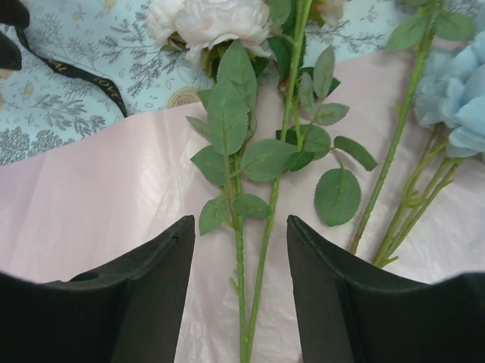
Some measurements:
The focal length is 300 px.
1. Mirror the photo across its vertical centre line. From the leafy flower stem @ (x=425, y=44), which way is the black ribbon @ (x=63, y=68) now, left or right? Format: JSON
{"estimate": "right"}
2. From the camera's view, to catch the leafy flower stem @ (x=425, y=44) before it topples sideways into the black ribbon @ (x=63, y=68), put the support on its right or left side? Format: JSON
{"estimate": "left"}
